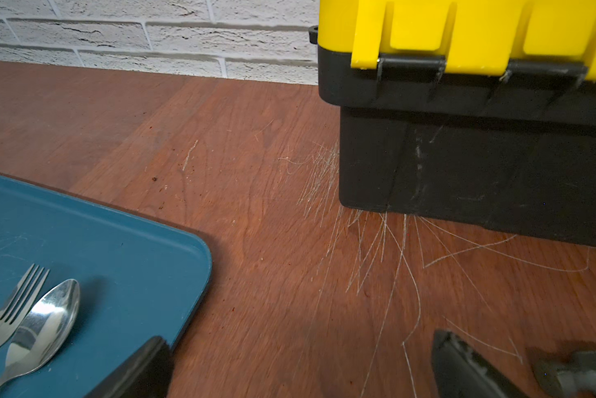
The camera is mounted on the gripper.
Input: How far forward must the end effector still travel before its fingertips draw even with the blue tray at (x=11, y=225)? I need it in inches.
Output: The blue tray at (x=11, y=225) is 5.7 inches ahead.
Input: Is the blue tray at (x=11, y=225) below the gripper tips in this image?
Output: No.
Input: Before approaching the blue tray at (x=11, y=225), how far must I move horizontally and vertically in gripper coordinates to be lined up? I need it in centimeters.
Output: Shift 26.8 centimeters left and 4.5 centimeters down.
